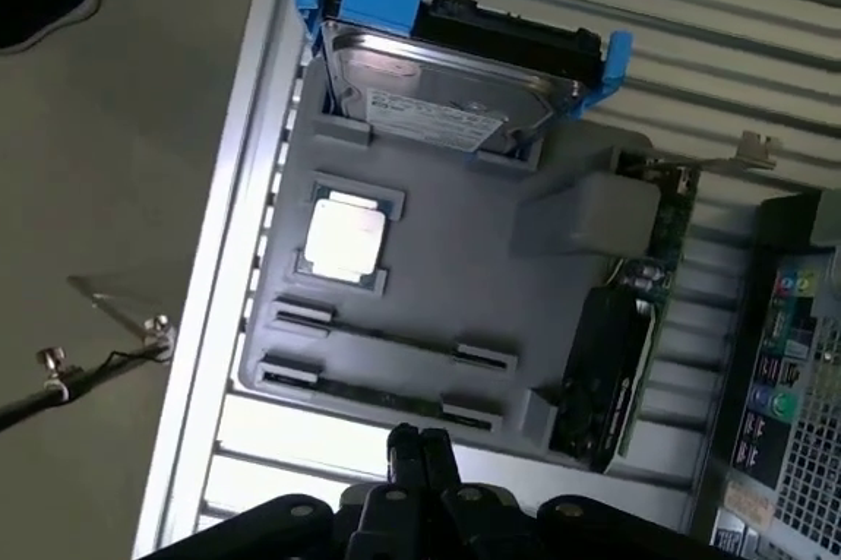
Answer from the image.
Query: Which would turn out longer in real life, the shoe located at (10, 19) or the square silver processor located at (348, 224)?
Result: the shoe
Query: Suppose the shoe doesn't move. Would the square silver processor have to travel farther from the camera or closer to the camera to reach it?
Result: farther
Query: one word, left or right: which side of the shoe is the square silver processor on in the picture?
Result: right
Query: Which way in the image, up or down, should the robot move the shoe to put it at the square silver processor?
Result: down
